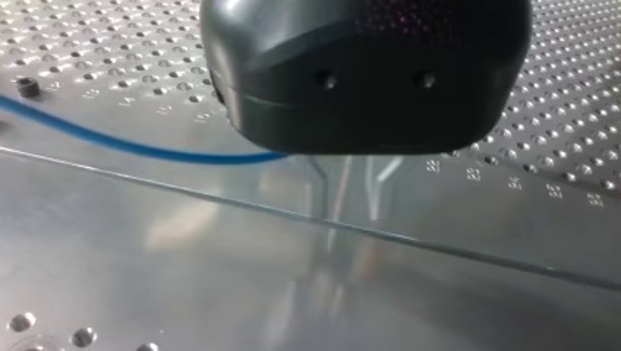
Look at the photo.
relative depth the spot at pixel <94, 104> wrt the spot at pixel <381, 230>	41 millimeters
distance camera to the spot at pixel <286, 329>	145 millimeters
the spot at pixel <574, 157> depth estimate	243 millimeters
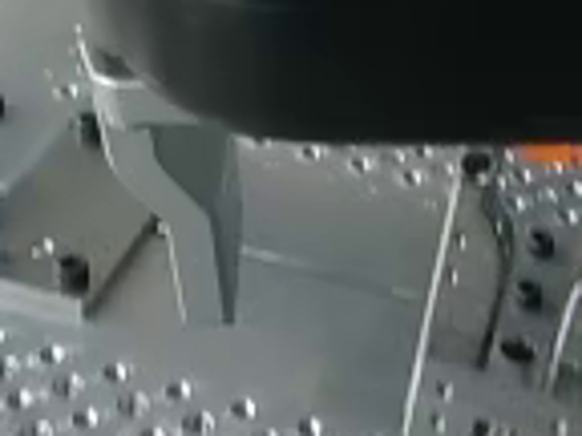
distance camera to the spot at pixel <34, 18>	534 millimeters
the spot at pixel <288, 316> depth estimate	391 millimeters
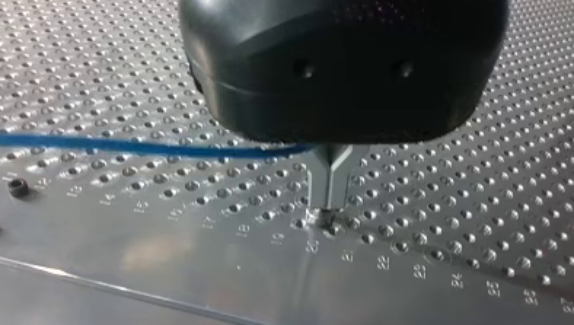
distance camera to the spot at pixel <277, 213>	261 millimeters
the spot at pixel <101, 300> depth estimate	205 millimeters
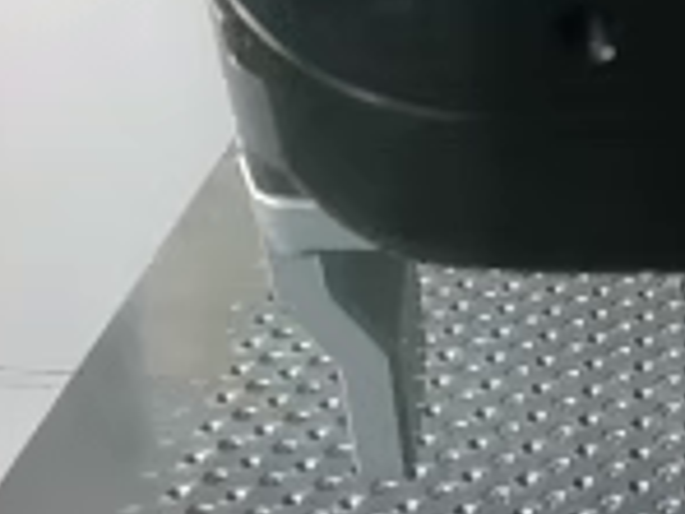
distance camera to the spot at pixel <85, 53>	1590 millimeters
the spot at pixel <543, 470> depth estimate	497 millimeters
